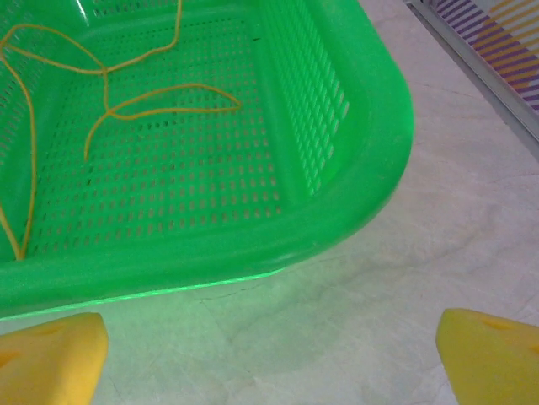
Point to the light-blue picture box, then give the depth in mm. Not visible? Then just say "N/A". N/A
